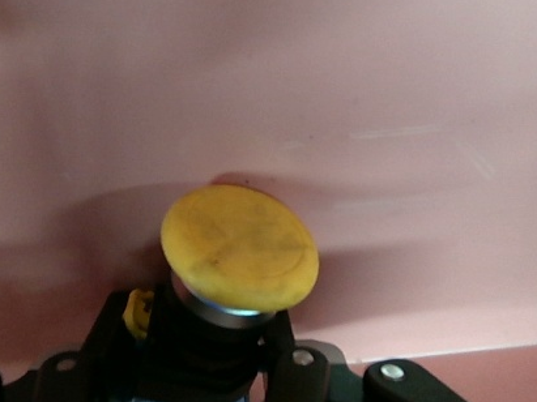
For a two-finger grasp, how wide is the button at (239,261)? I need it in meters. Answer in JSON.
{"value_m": 0.040}
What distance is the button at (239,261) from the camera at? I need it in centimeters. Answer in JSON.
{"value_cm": 12.0}
